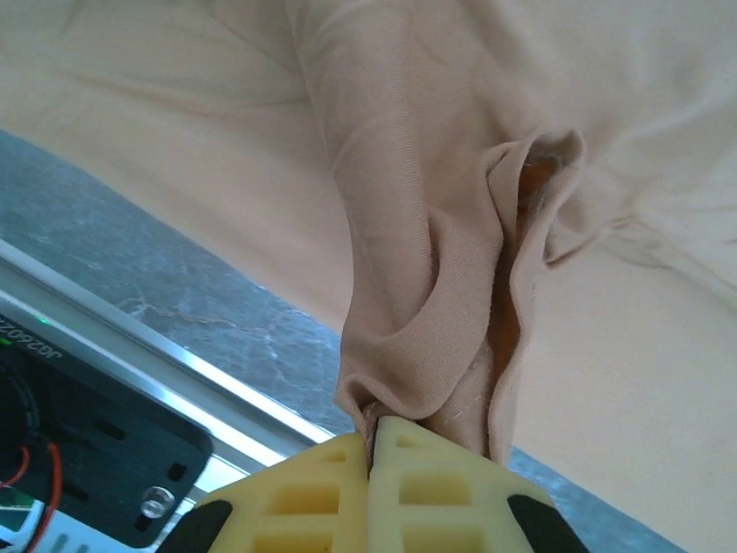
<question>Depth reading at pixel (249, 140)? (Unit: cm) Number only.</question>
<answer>16.7</answer>
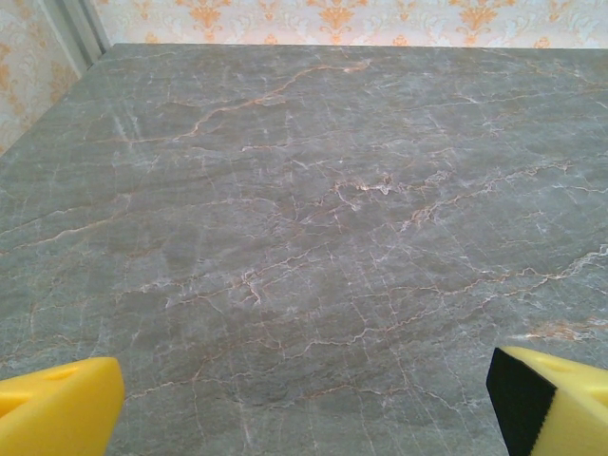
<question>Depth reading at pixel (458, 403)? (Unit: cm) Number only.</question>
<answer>16.1</answer>
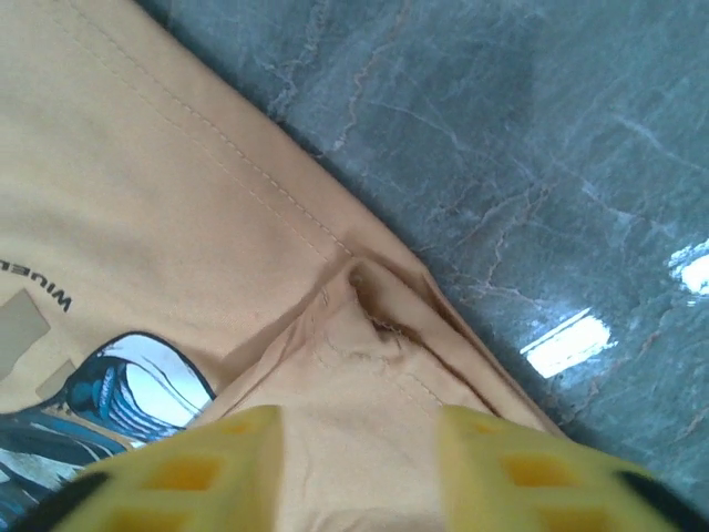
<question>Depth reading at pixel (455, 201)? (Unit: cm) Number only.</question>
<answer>10.3</answer>
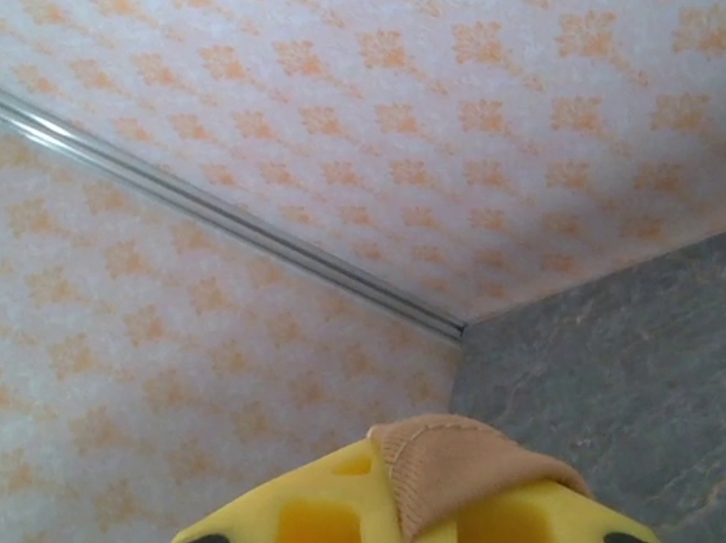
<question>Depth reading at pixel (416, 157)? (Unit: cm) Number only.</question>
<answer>70.2</answer>
